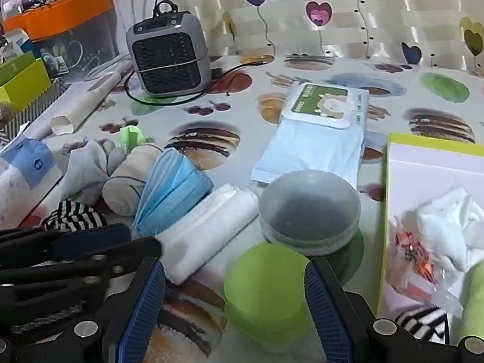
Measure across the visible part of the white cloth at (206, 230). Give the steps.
True size ≈ 4.2 cm
Opposite edges: (190, 211), (221, 248)
Apparent size = √((221 - 190)² + (248 - 211)²) = 48 px
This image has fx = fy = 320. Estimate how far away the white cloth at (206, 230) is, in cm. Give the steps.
Depth = focal length × true size / apparent size = 320 × 4.2 / 48 = 28.0 cm
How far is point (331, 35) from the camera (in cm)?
55.3
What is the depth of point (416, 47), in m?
0.495
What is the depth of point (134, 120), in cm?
47.4
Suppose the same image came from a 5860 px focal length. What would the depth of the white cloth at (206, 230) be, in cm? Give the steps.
Depth = focal length × true size / apparent size = 5860 × 4.2 / 48 = 512.8 cm
